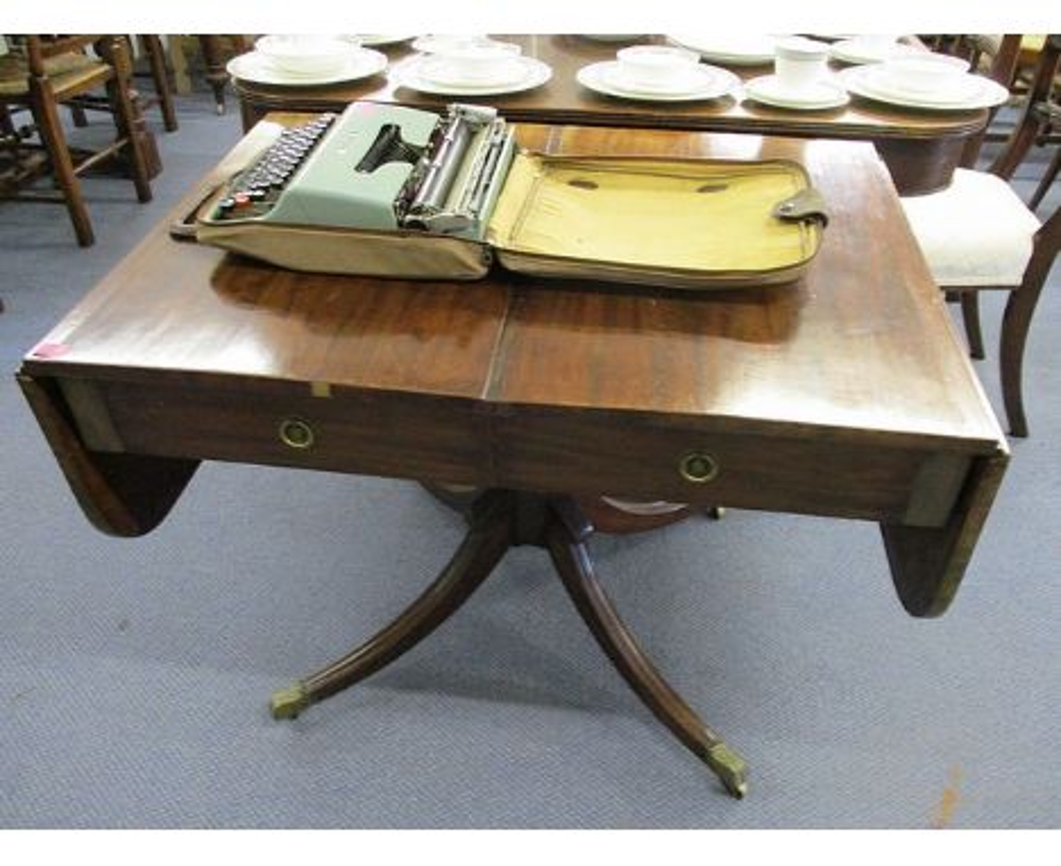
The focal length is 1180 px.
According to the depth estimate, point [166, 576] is 1.92 meters from the camera.
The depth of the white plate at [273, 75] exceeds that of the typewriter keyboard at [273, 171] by 0.44 meters.
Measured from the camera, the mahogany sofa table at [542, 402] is 1.16 meters away.
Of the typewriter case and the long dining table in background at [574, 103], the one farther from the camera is the long dining table in background.
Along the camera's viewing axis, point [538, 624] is 1.86 meters out.
